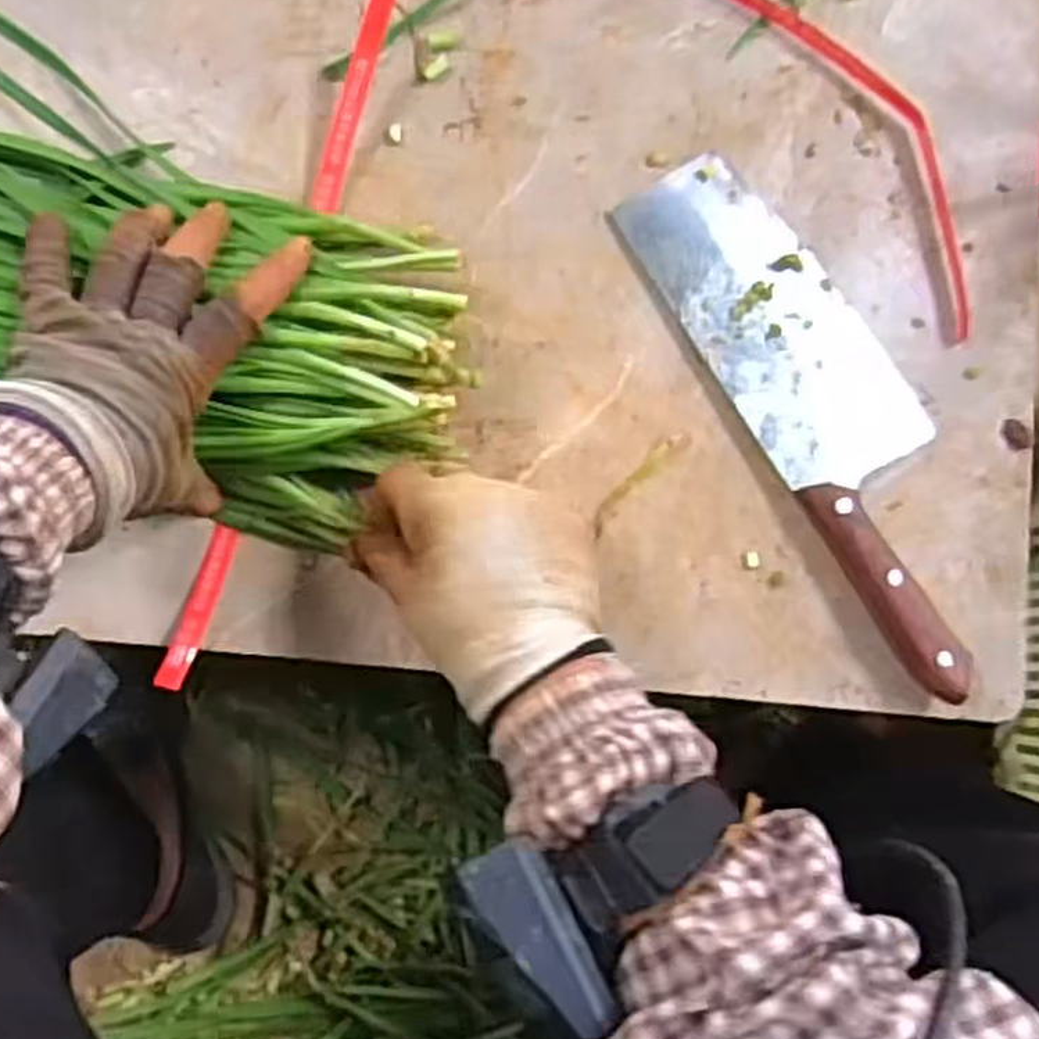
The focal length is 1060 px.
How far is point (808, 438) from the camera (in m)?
0.501
